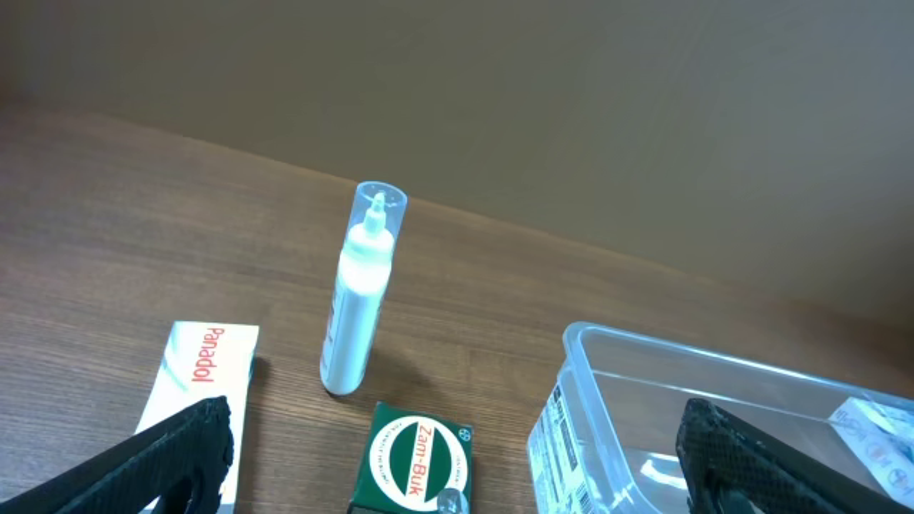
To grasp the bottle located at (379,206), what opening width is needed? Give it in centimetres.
roughly 2.8 centimetres

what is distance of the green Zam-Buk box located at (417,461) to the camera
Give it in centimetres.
25.2 centimetres from the camera.

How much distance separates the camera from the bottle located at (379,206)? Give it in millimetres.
Looks like 256 millimetres.

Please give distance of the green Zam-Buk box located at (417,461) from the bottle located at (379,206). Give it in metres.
Roughly 0.141 metres.

